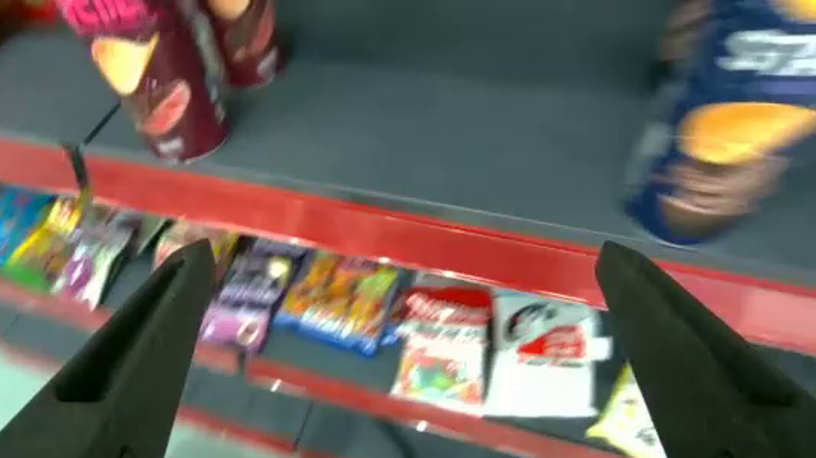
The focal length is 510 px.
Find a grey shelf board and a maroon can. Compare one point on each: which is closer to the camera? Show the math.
Grey shelf board: at (452, 108), depth ~ 38.9 cm
Maroon can: at (134, 31), depth ~ 29.3 cm
Depths: 29.3 < 38.9
Closer to the camera: maroon can
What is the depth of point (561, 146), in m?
0.352
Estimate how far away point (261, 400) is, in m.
1.142
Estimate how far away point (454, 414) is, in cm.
68.4
